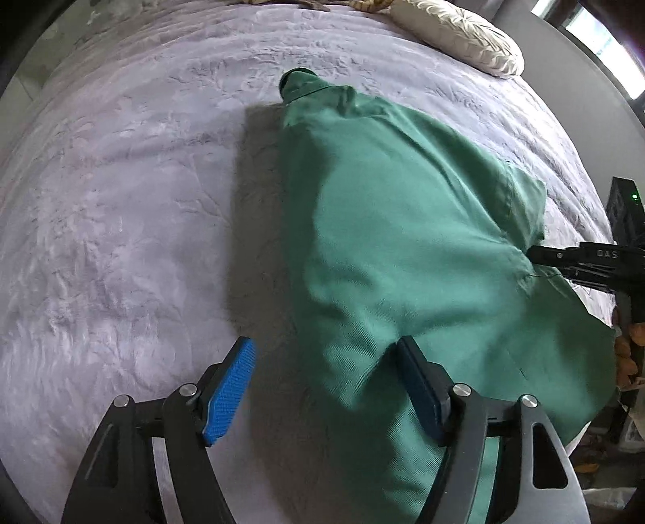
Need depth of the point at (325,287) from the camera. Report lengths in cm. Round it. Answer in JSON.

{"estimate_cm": 11}

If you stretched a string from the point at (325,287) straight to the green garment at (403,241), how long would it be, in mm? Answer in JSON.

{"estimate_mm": 47}

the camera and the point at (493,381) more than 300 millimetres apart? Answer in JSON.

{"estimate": false}

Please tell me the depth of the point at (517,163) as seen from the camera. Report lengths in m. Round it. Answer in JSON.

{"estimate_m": 0.25}

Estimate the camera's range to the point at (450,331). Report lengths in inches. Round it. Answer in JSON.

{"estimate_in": 5}

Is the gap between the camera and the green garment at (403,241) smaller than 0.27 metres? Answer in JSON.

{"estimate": true}

